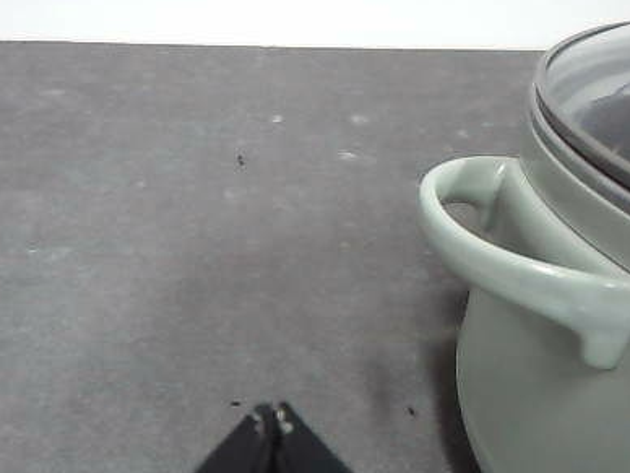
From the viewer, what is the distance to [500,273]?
18.3 cm

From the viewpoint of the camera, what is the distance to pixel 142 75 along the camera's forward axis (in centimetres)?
66.2

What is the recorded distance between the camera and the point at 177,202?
0.46m

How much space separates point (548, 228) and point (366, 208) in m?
0.27

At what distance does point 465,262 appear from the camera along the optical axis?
18.7cm

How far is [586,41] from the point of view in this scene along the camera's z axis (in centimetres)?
28.2

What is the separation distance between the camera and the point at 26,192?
45.8 centimetres

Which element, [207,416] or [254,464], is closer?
[254,464]

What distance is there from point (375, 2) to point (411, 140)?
245 mm

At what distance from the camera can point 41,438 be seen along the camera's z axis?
28.2 centimetres

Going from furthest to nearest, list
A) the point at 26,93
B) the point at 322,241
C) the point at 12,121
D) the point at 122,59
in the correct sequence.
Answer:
the point at 122,59, the point at 26,93, the point at 12,121, the point at 322,241

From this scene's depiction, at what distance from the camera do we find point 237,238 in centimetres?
42.3

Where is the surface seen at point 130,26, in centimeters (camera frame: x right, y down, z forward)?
(-18.3, -20.8, 73.8)

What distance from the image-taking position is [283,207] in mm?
461

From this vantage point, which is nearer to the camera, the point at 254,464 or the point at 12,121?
the point at 254,464

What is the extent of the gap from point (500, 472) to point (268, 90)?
1.513 ft

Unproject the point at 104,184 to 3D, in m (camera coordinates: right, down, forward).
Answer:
(-0.137, -0.034, 0.475)

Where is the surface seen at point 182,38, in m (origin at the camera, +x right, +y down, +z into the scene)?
(-0.133, -0.199, 0.748)

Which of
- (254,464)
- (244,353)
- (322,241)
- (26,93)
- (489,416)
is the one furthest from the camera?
(26,93)

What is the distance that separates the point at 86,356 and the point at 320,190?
207 mm

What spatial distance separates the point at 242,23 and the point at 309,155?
0.901 ft

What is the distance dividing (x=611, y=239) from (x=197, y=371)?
7.61 inches

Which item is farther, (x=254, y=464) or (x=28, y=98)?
(x=28, y=98)
